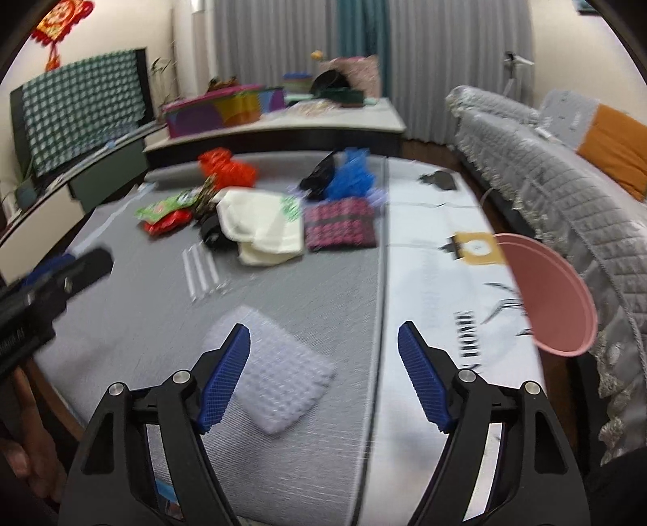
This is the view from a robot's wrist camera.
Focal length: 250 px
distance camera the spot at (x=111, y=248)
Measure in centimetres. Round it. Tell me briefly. 30 cm.
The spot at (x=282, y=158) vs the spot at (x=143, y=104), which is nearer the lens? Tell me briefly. Looks like the spot at (x=282, y=158).
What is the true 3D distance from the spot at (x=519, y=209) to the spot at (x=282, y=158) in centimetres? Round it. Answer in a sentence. The distance is about 81 cm.
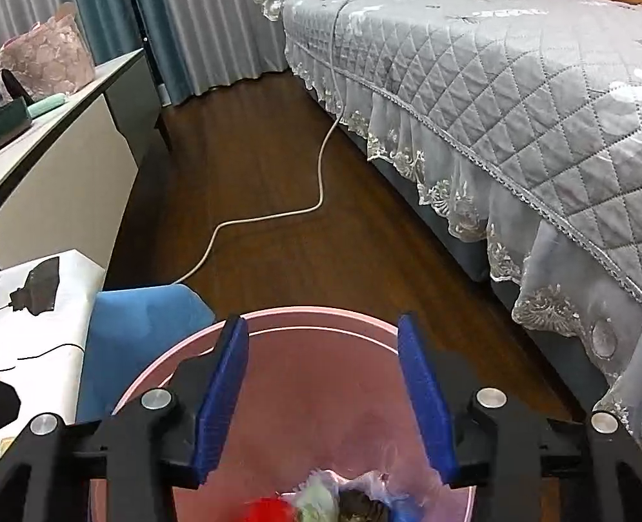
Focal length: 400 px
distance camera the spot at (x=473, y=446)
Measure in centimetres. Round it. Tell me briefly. 7 cm.
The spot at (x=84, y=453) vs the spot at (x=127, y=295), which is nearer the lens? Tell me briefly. Looks like the spot at (x=84, y=453).
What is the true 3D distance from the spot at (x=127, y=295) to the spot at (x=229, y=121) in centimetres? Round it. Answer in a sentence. The distance is about 127 cm.
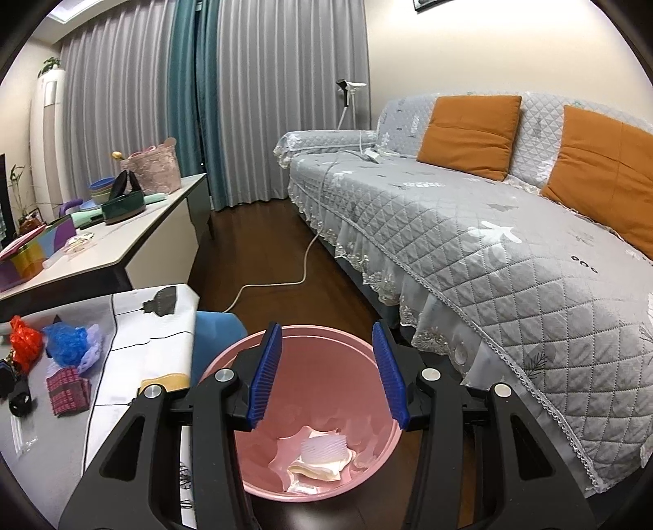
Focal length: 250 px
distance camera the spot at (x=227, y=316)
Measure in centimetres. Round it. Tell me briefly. 46 cm.
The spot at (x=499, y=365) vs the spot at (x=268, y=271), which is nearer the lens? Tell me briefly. Looks like the spot at (x=499, y=365).
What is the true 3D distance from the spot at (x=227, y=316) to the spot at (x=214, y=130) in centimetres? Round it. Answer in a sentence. The distance is about 188 cm.
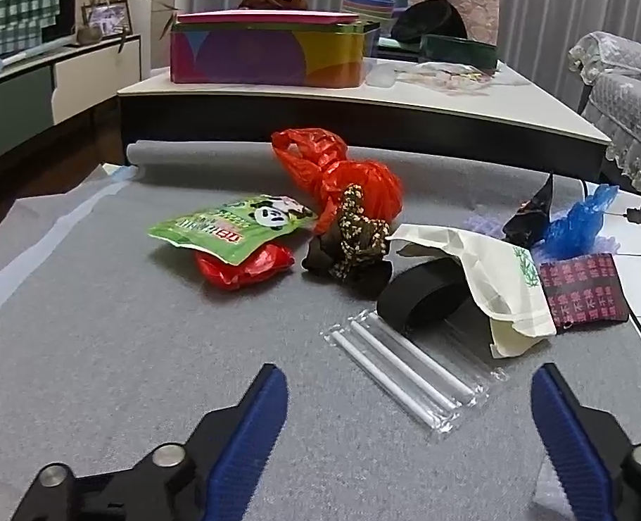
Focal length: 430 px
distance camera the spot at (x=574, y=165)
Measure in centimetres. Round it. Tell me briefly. 41 cm.
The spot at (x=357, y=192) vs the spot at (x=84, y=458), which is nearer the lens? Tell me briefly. Looks like the spot at (x=84, y=458).
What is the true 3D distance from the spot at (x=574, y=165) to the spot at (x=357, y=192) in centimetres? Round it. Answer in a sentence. The distance is about 27 cm.
